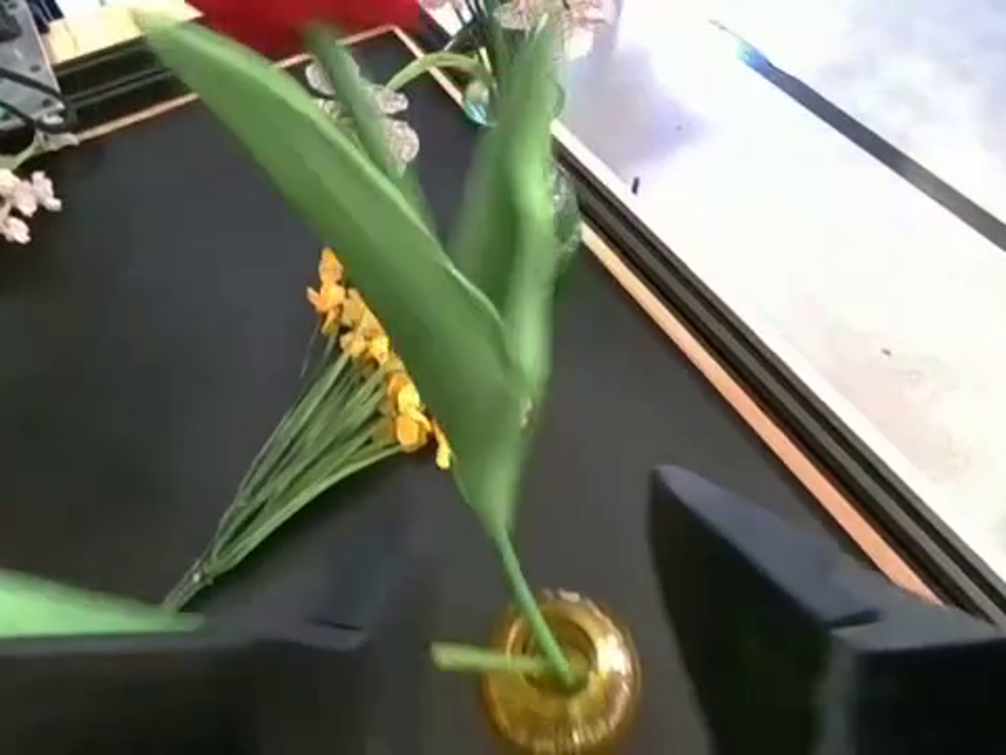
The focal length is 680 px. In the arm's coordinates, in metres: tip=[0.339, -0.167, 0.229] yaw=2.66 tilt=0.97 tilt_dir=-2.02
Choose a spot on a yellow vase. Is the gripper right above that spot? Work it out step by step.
Yellow vase: pixel (554, 716)
Going straight down, the gripper lands at: (552, 686)
Error right in the picture ~ 0.001 m
Error up in the picture ~ -0.010 m
Picture right, in the arm's axes = (cos(yaw), sin(yaw)) = (cos(2.66), sin(2.66)) = (-0.886, 0.463)
Picture up, in the arm's axes = (-sin(yaw), cos(yaw)) = (-0.463, -0.886)
Move = error right * picture right + error up * picture up = 0.001 * (-0.886, 0.463) + (-0.010) * (-0.463, -0.886) = (0.004, 0.009) m
Target = tip + move = (0.339, -0.167) + (0.004, 0.009) = (0.343, -0.158) m
Distance to move = sqrt(0.004**2 + 0.009**2) = 0.010 m
Lined up (within 0.02 m)? 0.010 < 0.02, so yes
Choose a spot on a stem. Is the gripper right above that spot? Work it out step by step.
Stem: pixel (550, 651)
Going straight down, the gripper lands at: (552, 686)
Error right in the picture ~ -0.001 m
Error up in the picture ~ 0.010 m
Picture right, in the arm's axes = (cos(yaw), sin(yaw)) = (cos(2.66), sin(2.66)) = (-0.886, 0.463)
Picture up, in the arm's axes = (-sin(yaw), cos(yaw)) = (-0.463, -0.886)
Move = error right * picture right + error up * picture up = -0.001 * (-0.886, 0.463) + 0.010 * (-0.463, -0.886) = (-0.004, -0.009) m
Target = tip + move = (0.339, -0.167) + (-0.004, -0.009) = (0.335, -0.176) m
Distance to move = sqrt((-0.004)**2 + (-0.009)**2) = 0.010 m
Lined up (within 0.02 m)? 0.010 < 0.02, so yes
